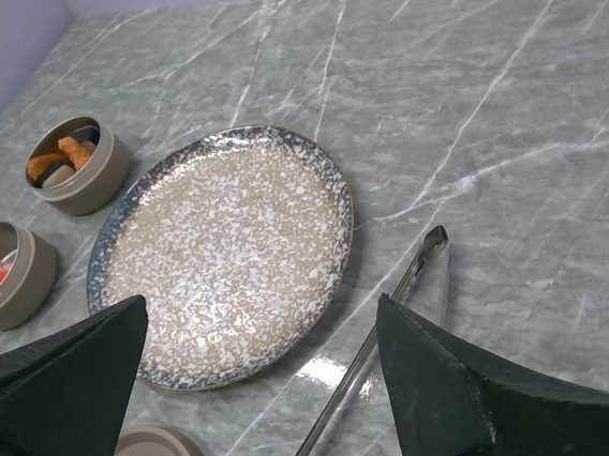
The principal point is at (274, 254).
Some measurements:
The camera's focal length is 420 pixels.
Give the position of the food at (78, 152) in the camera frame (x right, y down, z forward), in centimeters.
[-22.4, -11.8, 48.1]
